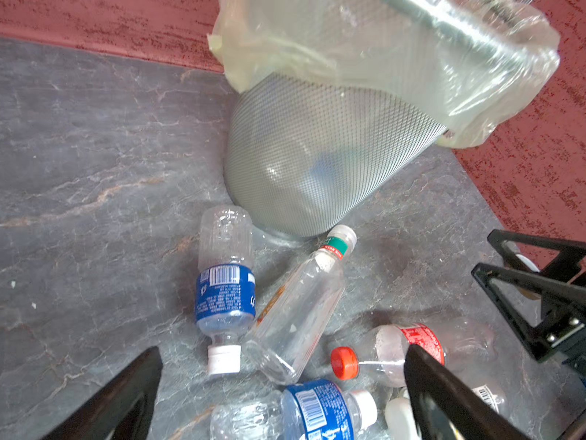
[request] From where this photo was taken, how far away is the spot at pixel x=155, y=374?
[reply] 0.088 m
[request] Depth-wise, the spot at pixel x=238, y=34 or the blue-labelled bottle at x=225, y=293: which comes first?
[reply] the spot at pixel x=238, y=34
[request] I want to know how far the spot at pixel x=92, y=294 is from the camera.
[reply] 0.247 m
